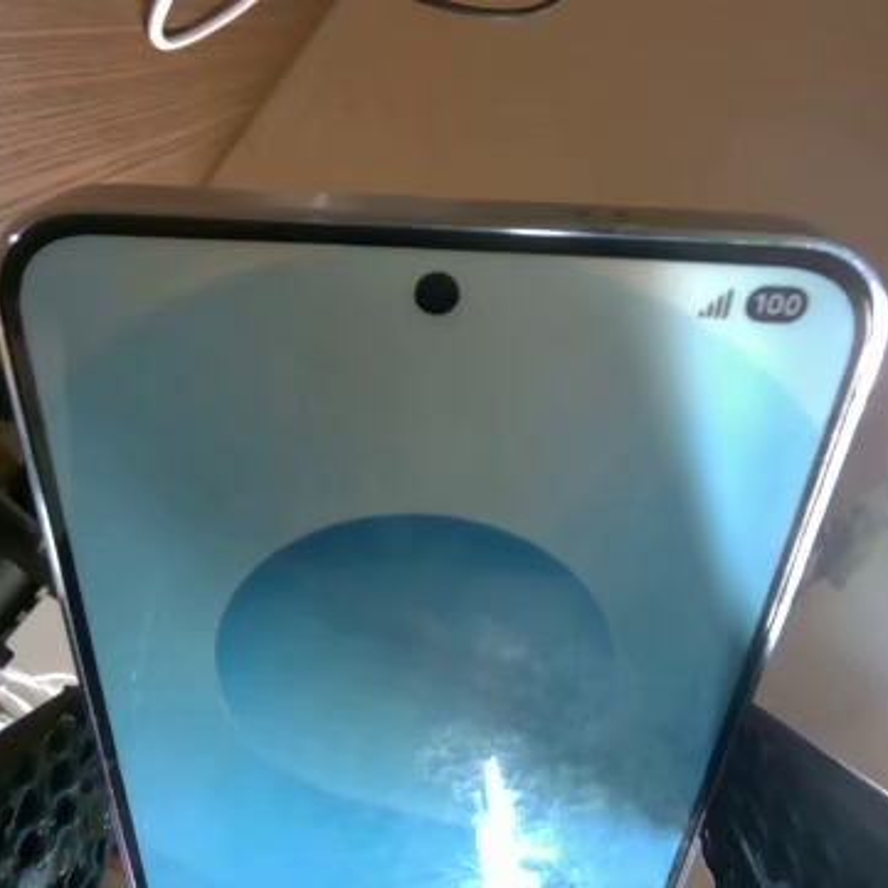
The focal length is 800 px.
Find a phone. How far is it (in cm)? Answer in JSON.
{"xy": [437, 435], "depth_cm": 7.0}
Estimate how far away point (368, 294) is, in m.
0.064
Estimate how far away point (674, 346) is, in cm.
6.6
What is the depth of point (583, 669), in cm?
8.3
